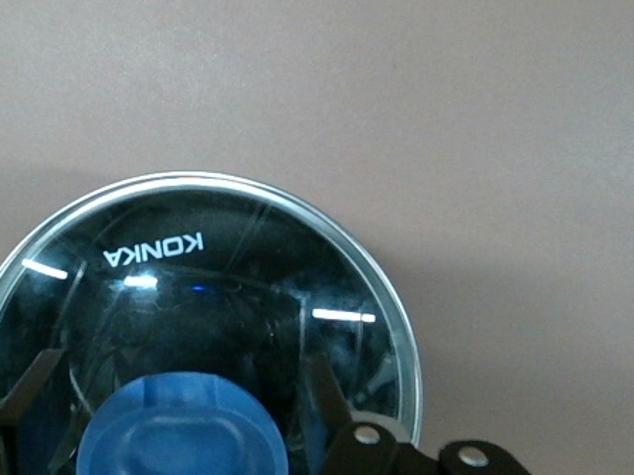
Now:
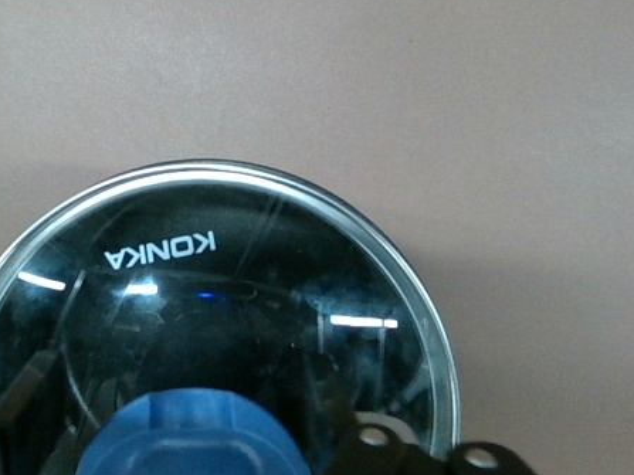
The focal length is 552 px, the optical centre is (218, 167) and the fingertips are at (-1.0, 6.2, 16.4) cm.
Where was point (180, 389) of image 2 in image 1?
[171, 373]
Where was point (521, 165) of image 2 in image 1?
[493, 183]
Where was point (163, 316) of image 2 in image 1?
[157, 307]
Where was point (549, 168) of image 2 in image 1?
[519, 187]
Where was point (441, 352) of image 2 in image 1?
[407, 345]
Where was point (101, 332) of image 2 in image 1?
[100, 322]
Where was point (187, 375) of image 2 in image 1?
[178, 360]
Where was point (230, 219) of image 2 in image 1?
[219, 221]
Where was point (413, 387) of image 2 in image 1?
[379, 376]
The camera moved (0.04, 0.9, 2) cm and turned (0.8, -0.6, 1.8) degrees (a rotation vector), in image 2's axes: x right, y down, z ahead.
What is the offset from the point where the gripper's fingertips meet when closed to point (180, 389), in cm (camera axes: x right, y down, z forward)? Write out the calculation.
Same point in image 1: (171, 373)
Lens distortion: small
With the camera's turn undone = (171, 373) rotated by (-0.8, 0.6, -1.8) degrees = (183, 383)
Disparity in y = 383 - 389 = -6 px, too small to triangulate
Estimated depth ≈ 13.9 cm
Right of the camera = (x - centre x) × depth / focal length = (180 - 218) × 13.9 / 552 = -1.0 cm
Down from the camera = (y - centre y) × depth / focal length = (389 - 167) × 13.9 / 552 = 5.6 cm
From the fingertips = (right, down, depth) - fingertips = (-1.0, 5.6, 13.9) - (-1.0, 6.2, 16.4) = (0.0, -0.6, -2.5) cm
Between the fingers? yes
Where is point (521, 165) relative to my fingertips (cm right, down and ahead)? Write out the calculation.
Same point in image 1: (493, 183)
Lens distortion: small
With the camera's turn undone = (493, 183) rotated by (-0.8, 0.6, -1.8) degrees = (501, 182)
Disparity in x = 501 - 521 = -20 px
Pixels from centre = 501 - 218 = 283 px
Depth = (focal length × move right - pixels from centre × move ahead) / disparity = (552 × 0.04 - 283 × 2) / (-20) = (22.08 - 566) / (-20) = -543.92 / (-20) = 27.2 cm
Right of the camera ≈ 15.1 cm
Down from the camera ≈ -0.1 cm
From the fingertips = (right, down, depth) - fingertips = (15.1, -0.1, 27.2) - (-1.0, 6.2, 16.4) = (16.1, -6.3, 10.8) cm
Between the fingers? no
